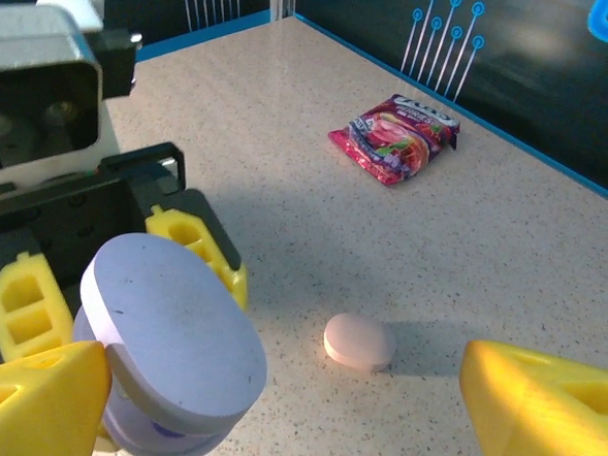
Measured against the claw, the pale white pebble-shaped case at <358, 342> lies right.
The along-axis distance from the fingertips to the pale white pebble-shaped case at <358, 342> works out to 18 centimeters.
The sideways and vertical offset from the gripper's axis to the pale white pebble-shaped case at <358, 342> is 6 centimeters to the right and 17 centimeters down.
